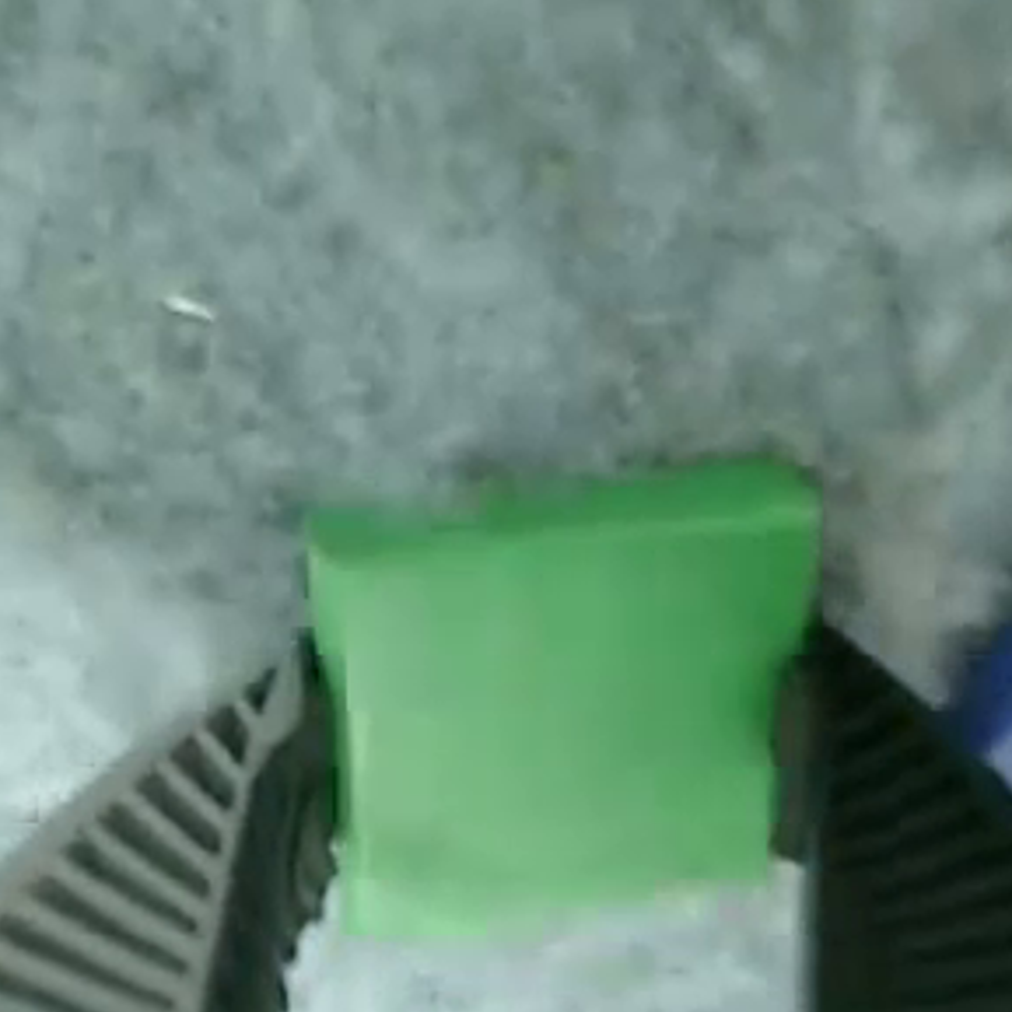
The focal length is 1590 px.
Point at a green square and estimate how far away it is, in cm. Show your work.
Location: (555, 614)
Opposite edges: (338, 725), (784, 679)
Size in the image = √((784 - 338)² + (725 - 679)²) = 448 px
True size ≈ 3.4 cm
Depth = focal length × true size / size in the image = 1590 × 3.4 / 448 = 12.1 cm
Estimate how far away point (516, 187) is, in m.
0.113
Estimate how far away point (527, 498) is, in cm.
12.3
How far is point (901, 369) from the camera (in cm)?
12.2
